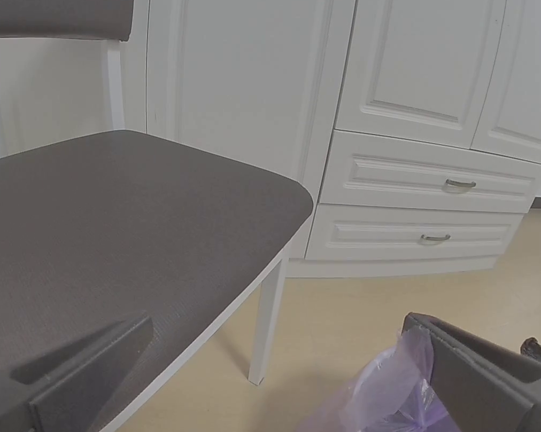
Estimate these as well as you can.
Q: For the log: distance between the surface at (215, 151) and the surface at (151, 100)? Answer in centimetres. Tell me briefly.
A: Around 17.3 cm.
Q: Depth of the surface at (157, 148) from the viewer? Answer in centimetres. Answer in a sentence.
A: The depth is 35.6 cm.
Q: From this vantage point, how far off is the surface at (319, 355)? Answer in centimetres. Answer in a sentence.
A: It's about 60.2 cm away.
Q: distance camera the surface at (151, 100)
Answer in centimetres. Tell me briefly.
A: Maybe 50.6 cm.
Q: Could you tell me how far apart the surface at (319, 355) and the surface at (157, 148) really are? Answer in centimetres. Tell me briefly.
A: roughly 54.8 cm
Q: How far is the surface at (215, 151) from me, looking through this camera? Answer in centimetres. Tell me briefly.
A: Somewhere near 57.8 cm.
